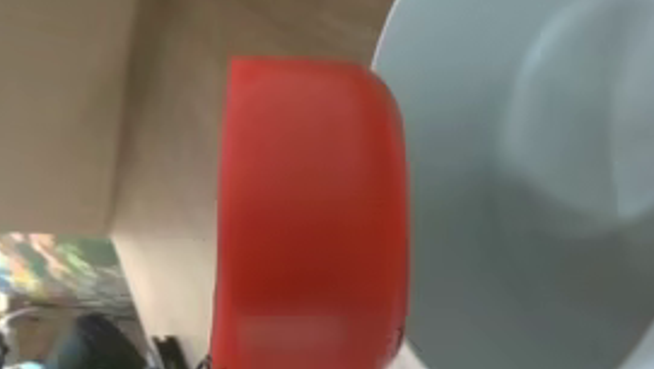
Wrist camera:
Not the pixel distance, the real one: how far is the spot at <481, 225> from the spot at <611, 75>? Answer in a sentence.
As the crow flies, the spot at <481, 225> to the spot at <611, 75> is 0.056 m.
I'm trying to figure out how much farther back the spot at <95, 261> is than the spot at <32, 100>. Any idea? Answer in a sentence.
The depth gap between the spot at <32, 100> and the farther spot at <95, 261> is 1.990 m.
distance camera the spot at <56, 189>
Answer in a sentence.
Looking through the camera, the spot at <56, 189> is about 1.033 m away.
